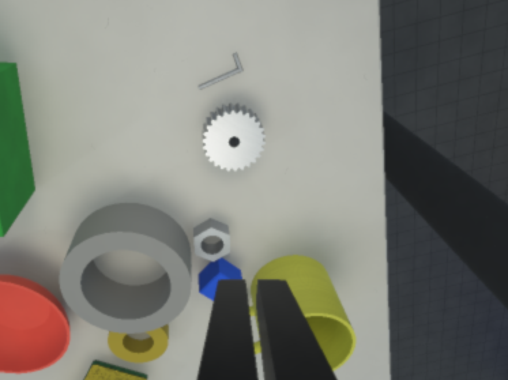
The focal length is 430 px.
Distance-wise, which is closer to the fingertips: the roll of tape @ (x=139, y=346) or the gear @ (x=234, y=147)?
gear
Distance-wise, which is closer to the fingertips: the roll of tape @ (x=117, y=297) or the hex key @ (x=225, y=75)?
hex key
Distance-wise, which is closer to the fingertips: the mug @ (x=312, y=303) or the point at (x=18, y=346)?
mug @ (x=312, y=303)
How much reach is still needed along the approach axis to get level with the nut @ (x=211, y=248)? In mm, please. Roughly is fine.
244
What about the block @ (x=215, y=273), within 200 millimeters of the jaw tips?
Nope
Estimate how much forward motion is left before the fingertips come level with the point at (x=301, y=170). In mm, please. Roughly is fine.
255
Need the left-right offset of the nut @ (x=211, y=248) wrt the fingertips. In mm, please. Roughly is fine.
left: 11
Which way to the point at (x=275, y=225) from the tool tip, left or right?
right
